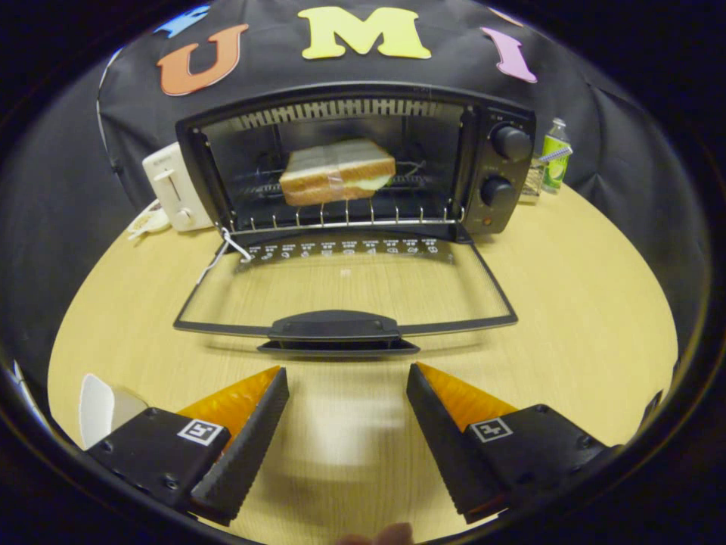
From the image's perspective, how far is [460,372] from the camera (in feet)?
0.535

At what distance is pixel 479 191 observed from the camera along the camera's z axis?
0.216m

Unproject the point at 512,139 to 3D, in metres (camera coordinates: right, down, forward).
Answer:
(0.136, -0.135, 0.152)

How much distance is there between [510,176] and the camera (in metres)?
0.198

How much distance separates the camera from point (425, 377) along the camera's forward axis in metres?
0.128

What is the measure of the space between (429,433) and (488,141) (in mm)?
255

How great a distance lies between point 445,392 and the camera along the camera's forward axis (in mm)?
110

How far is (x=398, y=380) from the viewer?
16.1cm

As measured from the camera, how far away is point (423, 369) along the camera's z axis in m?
0.139

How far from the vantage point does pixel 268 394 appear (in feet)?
0.360

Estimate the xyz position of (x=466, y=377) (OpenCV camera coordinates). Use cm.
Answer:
(8.1, 9.2, 16.0)
